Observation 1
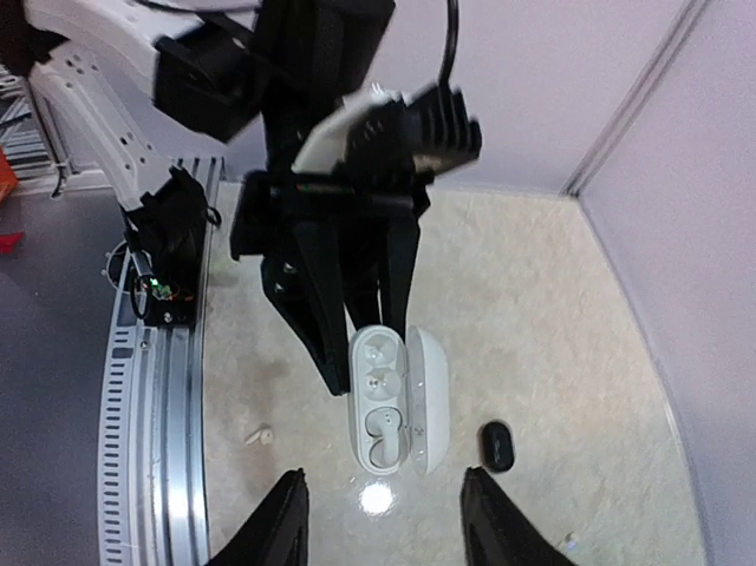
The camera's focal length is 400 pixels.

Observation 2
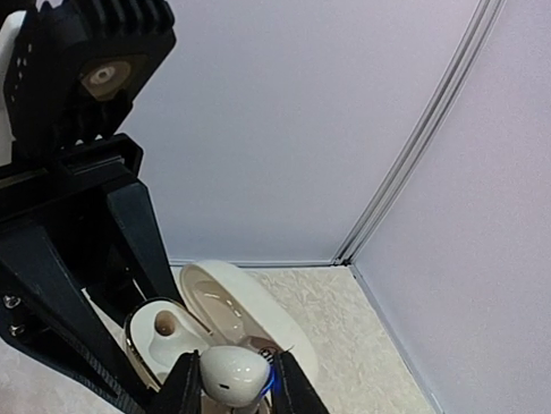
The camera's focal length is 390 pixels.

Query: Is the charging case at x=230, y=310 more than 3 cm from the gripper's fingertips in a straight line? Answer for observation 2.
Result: nope
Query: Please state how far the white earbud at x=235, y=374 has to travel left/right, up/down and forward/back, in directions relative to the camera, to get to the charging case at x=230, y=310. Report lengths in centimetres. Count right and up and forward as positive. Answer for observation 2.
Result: [-0.1, 0.9, 2.2]
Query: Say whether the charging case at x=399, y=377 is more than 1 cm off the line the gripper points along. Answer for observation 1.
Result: yep
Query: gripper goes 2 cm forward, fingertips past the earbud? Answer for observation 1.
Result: nope
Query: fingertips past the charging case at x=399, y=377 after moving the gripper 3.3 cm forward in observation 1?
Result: nope
